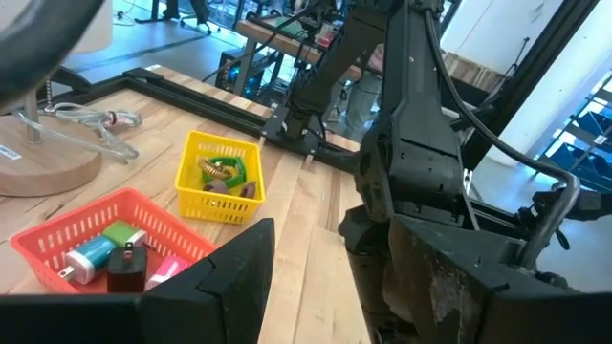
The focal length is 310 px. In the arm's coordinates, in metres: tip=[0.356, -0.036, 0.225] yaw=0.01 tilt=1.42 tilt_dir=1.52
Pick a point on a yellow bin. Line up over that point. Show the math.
Yellow bin: at (207, 205)
Going straight down, the gripper lands: below the image
Error right in the image ≈ -0.078 m
Error up in the image ≈ 0.244 m
Image right, in the arm's axes = (cos(yaw), sin(yaw)) = (cos(0.01), sin(0.01)) = (1.000, 0.010)
Image up, in the arm's axes = (-sin(yaw), cos(yaw)) = (-0.010, 1.000)
Move = error right · image right + error up · image up = -0.078 · (1.000, 0.010) + 0.244 · (-0.010, 1.000) = (-0.080, 0.243) m
Goal = tip + move = (0.356, -0.036) + (-0.080, 0.243) = (0.276, 0.207) m
Distance to move = √((-0.080)² + 0.243²) = 0.256 m
Lined up already (within 0.02 m)? 0.256 ≥ 0.02, so no
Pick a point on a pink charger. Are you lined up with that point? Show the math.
Pink charger: at (168, 268)
Going straight down, the gripper lands: below the image
Error right in the image ≈ -0.085 m
Error up in the image ≈ 0.137 m
Image right, in the arm's axes = (cos(yaw), sin(yaw)) = (cos(0.01), sin(0.01)) = (1.000, 0.010)
Image up, in the arm's axes = (-sin(yaw), cos(yaw)) = (-0.010, 1.000)
Move = error right · image right + error up · image up = -0.085 · (1.000, 0.010) + 0.137 · (-0.010, 1.000) = (-0.086, 0.136) m
Goal = tip + move = (0.356, -0.036) + (-0.086, 0.136) = (0.270, 0.100) m
Distance to move = √((-0.086)² + 0.136²) = 0.161 m
Lined up (within 0.02 m)? 0.161 ≥ 0.02, so no
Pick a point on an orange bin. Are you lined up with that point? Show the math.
Orange bin: at (48, 240)
Going straight down, the gripper lands: below the image
Error right in the image ≈ -0.190 m
Error up in the image ≈ 0.126 m
Image right, in the arm's axes = (cos(yaw), sin(yaw)) = (cos(0.01), sin(0.01)) = (1.000, 0.010)
Image up, in the arm's axes = (-sin(yaw), cos(yaw)) = (-0.010, 1.000)
Move = error right · image right + error up · image up = -0.190 · (1.000, 0.010) + 0.126 · (-0.010, 1.000) = (-0.191, 0.124) m
Goal = tip + move = (0.356, -0.036) + (-0.191, 0.124) = (0.165, 0.088) m
Distance to move = √((-0.191)² + 0.124²) = 0.228 m
Lined up (within 0.02 m)? 0.228 ≥ 0.02, so no
